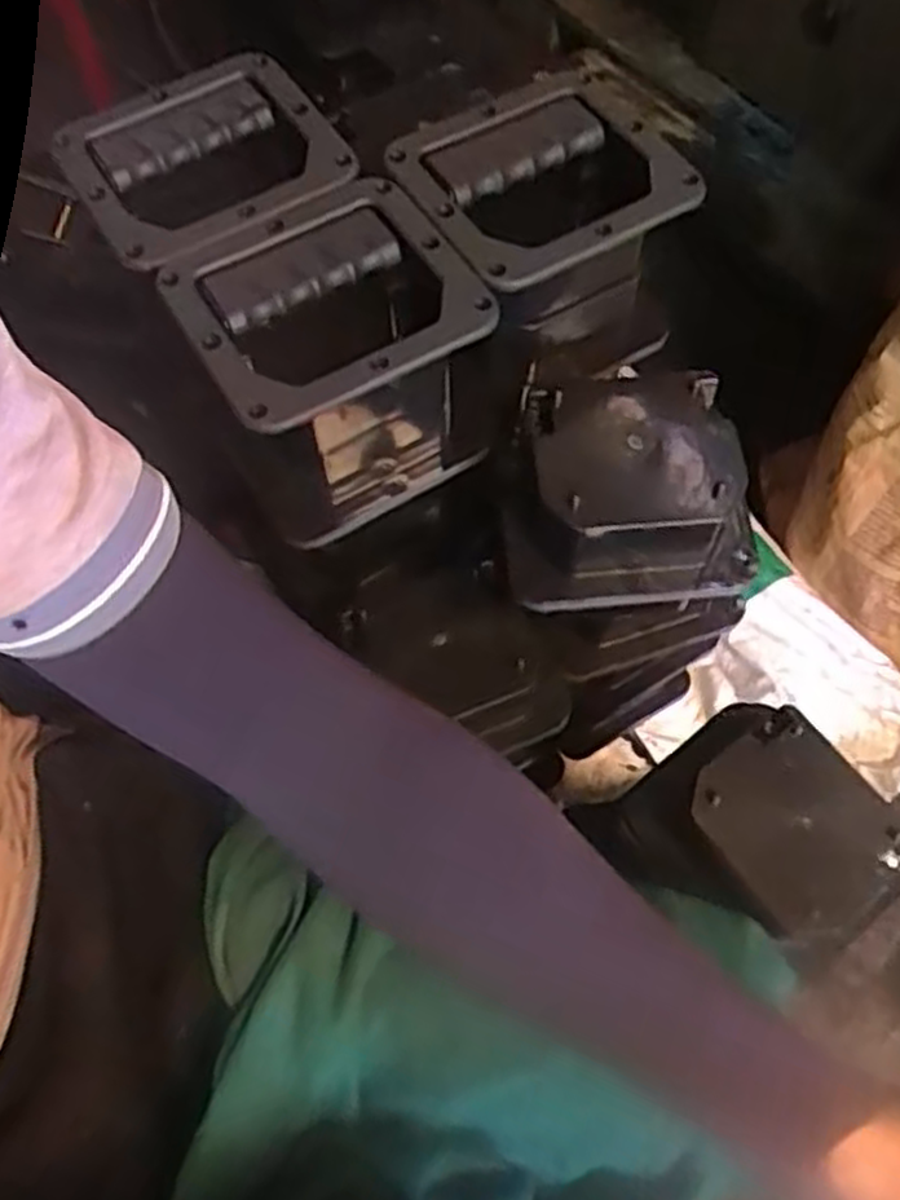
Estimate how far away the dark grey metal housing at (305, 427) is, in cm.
57.5
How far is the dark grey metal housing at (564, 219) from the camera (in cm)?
60.3
